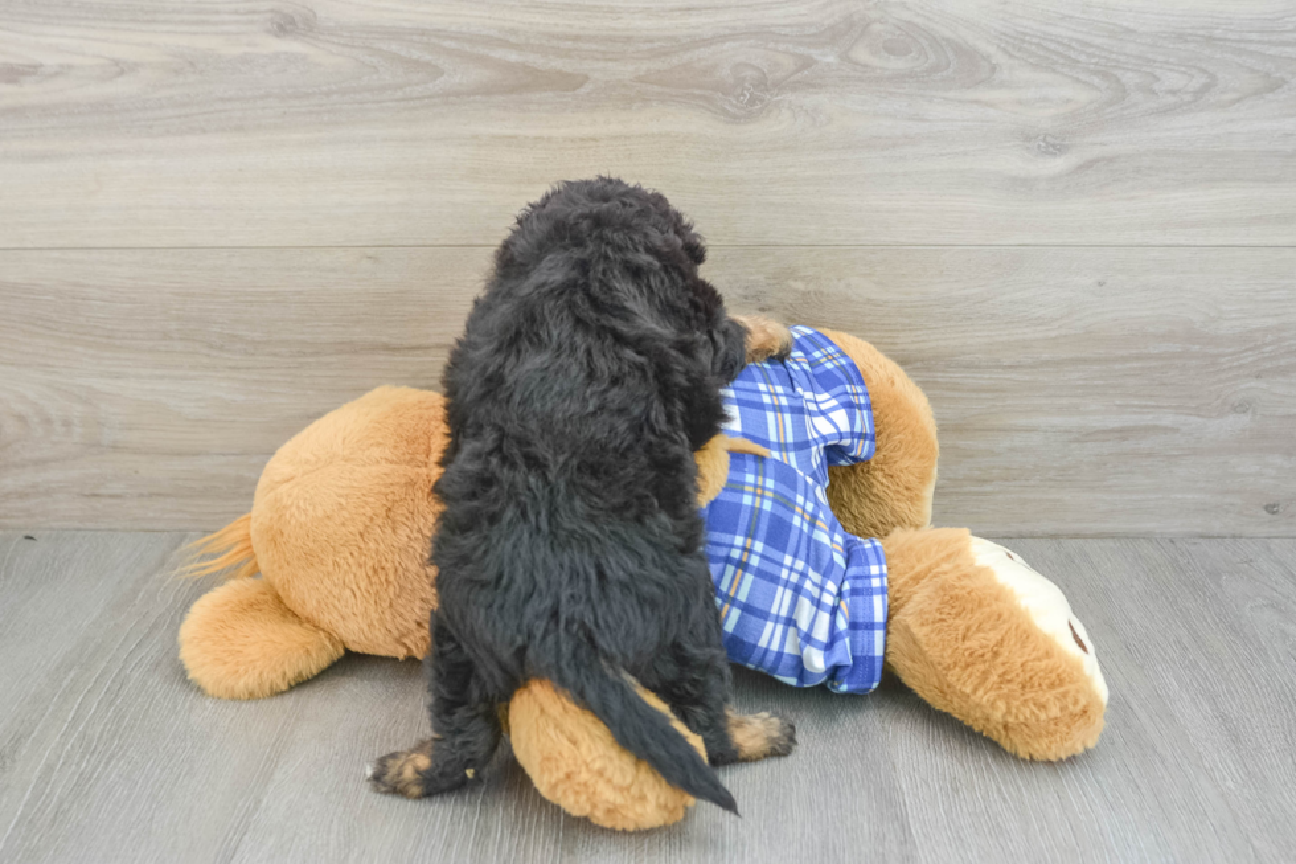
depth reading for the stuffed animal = 60.0 cm
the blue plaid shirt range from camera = 60.7 cm
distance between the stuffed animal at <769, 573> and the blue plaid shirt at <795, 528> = 2.7 cm
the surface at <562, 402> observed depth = 52.1 cm
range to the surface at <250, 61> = 70.4 cm
